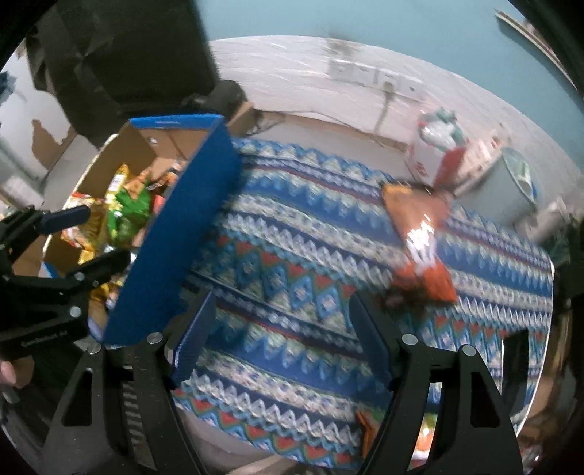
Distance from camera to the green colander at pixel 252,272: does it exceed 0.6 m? This image doesn't seem to have a green colander in it.
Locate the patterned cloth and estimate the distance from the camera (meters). 292,262, 0.278 m
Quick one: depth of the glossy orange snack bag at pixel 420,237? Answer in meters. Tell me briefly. Around 0.202 m.
